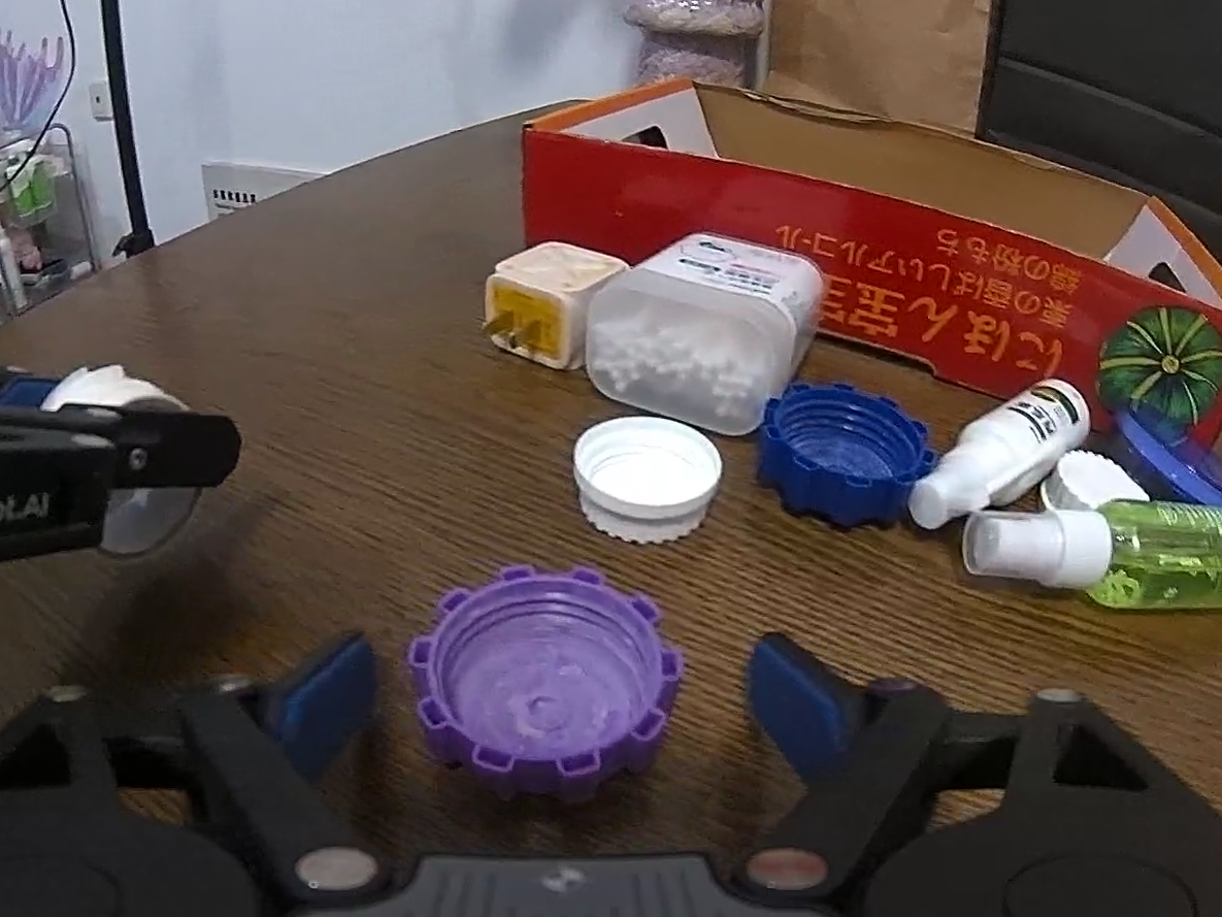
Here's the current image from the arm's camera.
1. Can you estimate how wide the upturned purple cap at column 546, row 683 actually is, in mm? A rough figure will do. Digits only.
52
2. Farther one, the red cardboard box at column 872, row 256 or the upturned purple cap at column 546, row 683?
red cardboard box
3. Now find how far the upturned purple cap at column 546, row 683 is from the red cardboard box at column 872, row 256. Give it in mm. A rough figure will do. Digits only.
215
